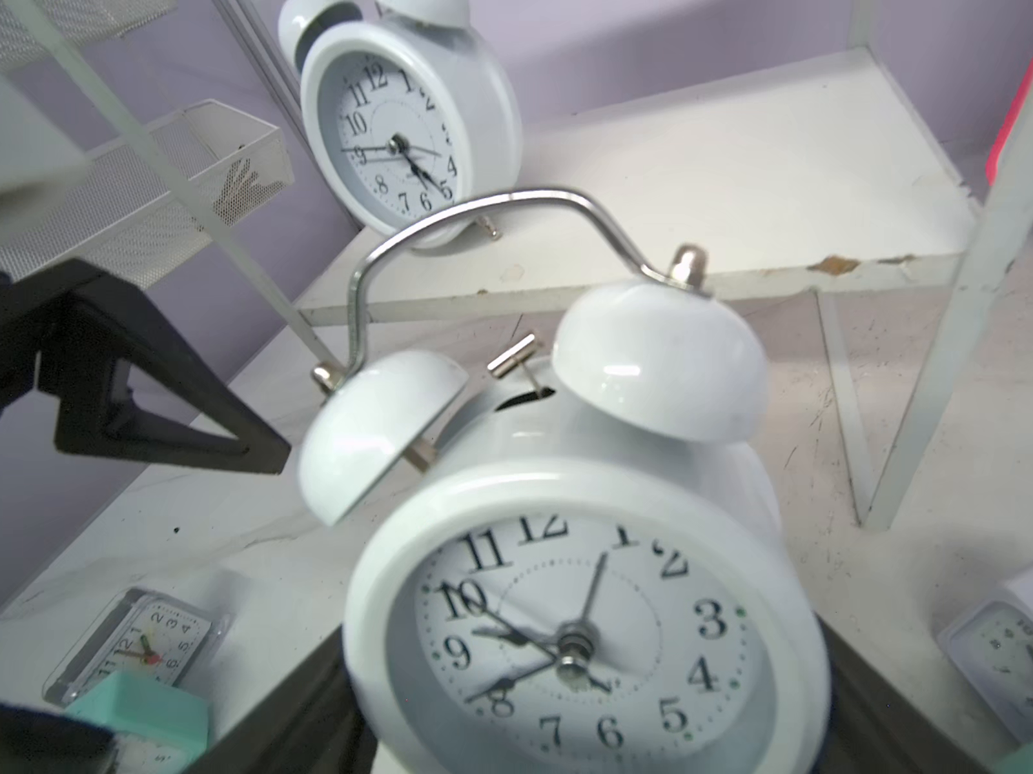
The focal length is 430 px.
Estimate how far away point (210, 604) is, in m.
0.322
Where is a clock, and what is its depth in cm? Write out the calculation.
Position in the image: (410, 117)
Edges: (305, 130), (494, 56)
Apparent size = √((494 - 305)² + (130 - 56)²) = 203 px
Actual size ≈ 8.6 cm
Distance = focal length · actual size / apparent size = 430 · 8.6 / 203 = 18.2 cm
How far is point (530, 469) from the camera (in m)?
0.061
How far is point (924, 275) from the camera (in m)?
0.133
